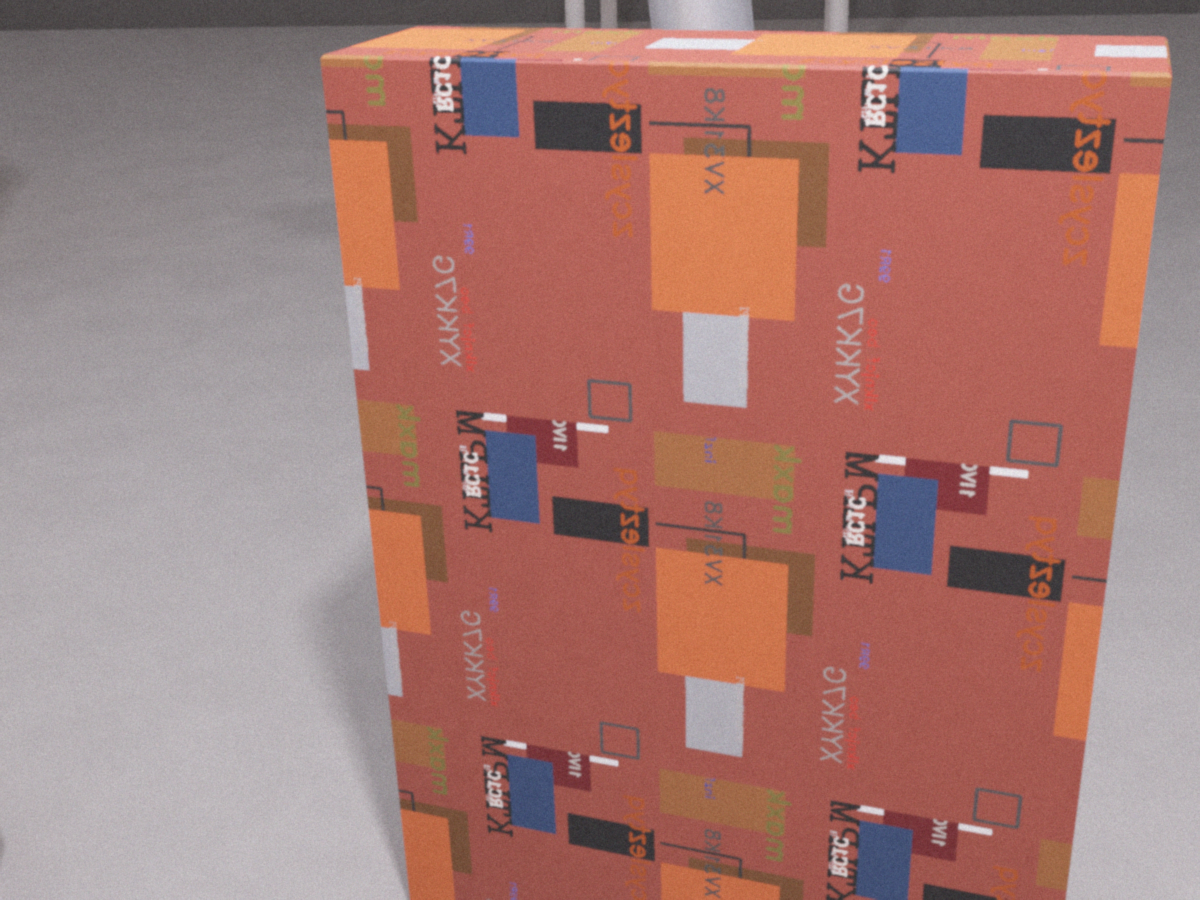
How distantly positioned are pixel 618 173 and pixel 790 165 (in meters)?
0.042

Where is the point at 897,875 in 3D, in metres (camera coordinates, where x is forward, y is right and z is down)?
(0.399, 0.084, 0.120)

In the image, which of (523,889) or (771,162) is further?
(523,889)

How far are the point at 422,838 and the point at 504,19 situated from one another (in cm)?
234.7

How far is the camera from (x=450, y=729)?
43.2 cm

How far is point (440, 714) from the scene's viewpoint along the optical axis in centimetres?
43.1

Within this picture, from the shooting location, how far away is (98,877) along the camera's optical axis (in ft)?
1.604

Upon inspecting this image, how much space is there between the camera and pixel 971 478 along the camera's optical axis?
0.345 metres

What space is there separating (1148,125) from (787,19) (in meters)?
2.363

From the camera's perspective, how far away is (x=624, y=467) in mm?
376

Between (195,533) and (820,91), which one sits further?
(195,533)

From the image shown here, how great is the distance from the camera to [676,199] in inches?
13.47

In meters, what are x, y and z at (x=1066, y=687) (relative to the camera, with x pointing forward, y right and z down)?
(0.359, 0.118, 0.060)

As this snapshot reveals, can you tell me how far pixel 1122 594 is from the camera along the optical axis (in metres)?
0.644

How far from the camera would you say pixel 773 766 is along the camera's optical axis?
0.398 meters

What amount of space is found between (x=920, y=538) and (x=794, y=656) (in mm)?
51

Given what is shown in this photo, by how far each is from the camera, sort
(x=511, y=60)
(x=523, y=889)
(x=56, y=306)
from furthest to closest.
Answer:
(x=56, y=306) > (x=523, y=889) > (x=511, y=60)

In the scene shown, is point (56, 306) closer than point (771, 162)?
No

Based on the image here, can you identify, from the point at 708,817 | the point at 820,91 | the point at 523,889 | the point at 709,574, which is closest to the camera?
the point at 820,91

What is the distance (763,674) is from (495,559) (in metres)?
0.081

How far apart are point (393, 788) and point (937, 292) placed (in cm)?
30.1

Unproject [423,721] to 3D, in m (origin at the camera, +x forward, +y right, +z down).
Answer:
(0.435, -0.054, 0.083)

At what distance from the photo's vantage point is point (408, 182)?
36.4 cm
